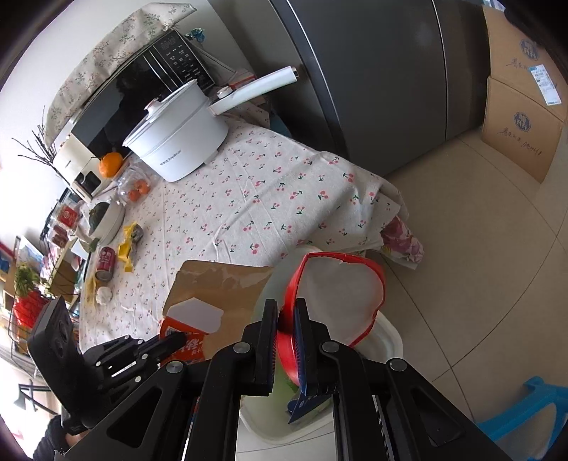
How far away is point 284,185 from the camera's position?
0.307 metres

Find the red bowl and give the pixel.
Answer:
(382,280)

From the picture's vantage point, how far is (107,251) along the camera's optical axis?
1.462ft

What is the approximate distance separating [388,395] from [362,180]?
0.885 ft

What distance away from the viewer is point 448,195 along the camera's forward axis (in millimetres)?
508

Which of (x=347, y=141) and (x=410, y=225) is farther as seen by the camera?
(x=410, y=225)

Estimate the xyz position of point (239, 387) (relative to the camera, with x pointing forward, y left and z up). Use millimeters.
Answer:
(65, 16, -49)

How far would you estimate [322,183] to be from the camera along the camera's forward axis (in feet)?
0.920

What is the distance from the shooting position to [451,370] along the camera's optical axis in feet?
1.072

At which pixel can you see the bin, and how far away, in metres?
(387, 337), 0.216 metres

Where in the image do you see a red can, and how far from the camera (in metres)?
(105,264), 0.421 metres

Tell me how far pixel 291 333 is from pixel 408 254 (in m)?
0.385

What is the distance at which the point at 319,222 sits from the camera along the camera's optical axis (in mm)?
273

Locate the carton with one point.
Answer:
(227, 287)

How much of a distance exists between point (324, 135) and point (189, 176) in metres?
0.376

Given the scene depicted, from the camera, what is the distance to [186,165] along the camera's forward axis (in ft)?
1.426

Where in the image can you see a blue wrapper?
(302, 404)

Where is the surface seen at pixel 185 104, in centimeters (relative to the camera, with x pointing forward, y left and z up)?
(34.5, 20.9, 30.3)

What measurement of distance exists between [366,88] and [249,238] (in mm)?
402

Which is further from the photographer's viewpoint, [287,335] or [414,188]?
[414,188]

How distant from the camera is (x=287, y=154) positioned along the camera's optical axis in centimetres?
34.6

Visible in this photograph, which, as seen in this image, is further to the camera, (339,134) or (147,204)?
(147,204)
